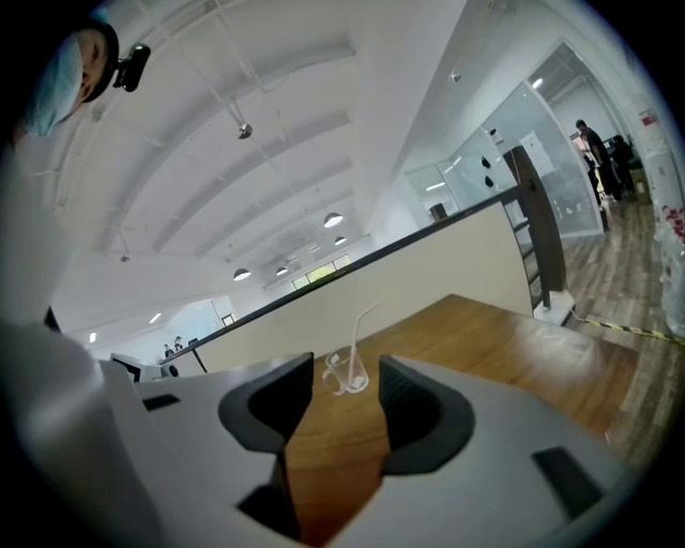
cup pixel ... (x=347, y=375)
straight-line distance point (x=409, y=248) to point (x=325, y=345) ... 0.51 m
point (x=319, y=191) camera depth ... 4.34 m
